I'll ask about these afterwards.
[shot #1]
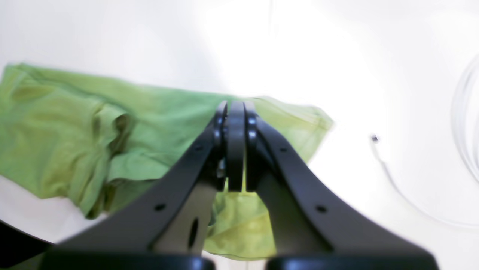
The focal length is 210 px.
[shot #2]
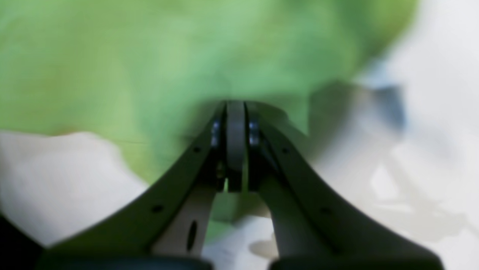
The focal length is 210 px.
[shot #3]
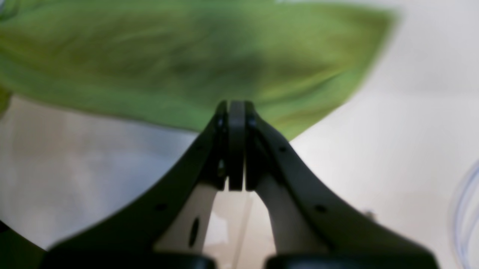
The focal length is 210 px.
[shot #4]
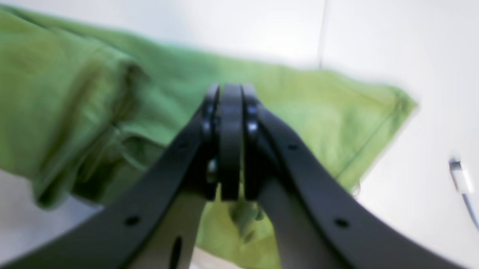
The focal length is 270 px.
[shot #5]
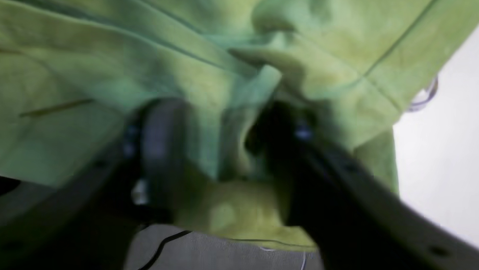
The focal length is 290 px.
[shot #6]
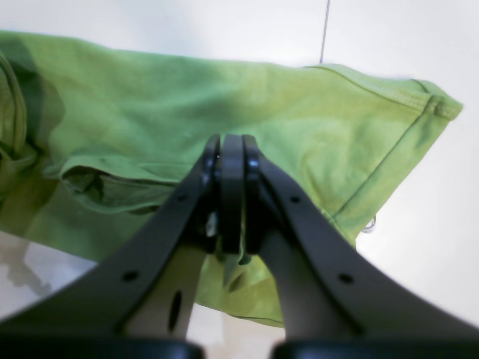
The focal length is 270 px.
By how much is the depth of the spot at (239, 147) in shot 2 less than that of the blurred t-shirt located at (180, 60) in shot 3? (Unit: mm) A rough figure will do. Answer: 117 millimetres
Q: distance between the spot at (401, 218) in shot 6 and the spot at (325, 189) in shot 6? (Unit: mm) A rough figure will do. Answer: 62 millimetres
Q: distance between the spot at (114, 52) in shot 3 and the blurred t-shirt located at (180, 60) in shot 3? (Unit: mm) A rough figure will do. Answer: 66 millimetres
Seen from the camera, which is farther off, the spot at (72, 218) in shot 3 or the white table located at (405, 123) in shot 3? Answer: The spot at (72, 218) in shot 3
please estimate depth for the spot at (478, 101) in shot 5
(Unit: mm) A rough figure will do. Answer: 131 millimetres
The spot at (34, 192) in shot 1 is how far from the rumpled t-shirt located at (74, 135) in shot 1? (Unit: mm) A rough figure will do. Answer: 87 millimetres
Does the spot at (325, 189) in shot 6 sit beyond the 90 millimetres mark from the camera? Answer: Yep
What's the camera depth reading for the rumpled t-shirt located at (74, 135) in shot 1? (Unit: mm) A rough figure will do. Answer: 228 millimetres
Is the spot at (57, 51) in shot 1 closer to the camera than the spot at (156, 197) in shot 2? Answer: Nope
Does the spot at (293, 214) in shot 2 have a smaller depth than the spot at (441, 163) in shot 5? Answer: Yep
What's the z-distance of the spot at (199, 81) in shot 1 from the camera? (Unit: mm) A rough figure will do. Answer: 235 millimetres
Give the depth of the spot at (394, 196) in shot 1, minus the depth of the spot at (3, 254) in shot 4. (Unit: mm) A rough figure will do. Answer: -55 millimetres
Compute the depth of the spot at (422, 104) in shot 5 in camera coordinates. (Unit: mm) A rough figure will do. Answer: 134 millimetres
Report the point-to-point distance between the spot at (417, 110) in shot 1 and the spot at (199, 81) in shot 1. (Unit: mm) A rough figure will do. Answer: 236 millimetres
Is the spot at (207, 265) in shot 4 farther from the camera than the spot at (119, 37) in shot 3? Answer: Yep
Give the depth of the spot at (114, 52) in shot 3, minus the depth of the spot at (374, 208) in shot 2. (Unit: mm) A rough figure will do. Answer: 81 millimetres
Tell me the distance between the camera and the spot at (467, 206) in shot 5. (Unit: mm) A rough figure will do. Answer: 146 millimetres
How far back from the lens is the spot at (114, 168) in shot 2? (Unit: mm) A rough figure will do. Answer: 200 millimetres
